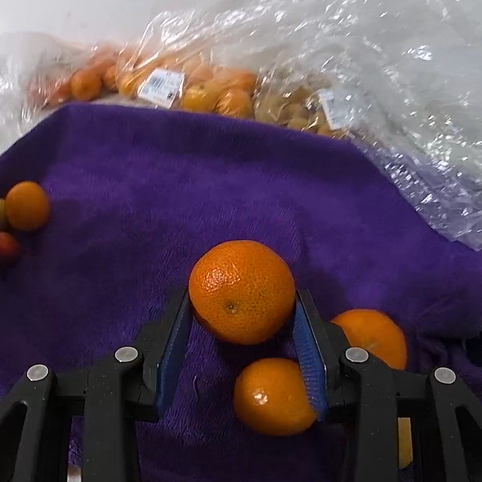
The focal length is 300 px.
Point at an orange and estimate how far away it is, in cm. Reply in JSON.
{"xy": [242, 288], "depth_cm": 10.5}
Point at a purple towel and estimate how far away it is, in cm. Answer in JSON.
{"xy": [143, 188], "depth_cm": 20.2}
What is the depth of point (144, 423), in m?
0.102
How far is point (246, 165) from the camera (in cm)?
21.0
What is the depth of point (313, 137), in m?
0.192
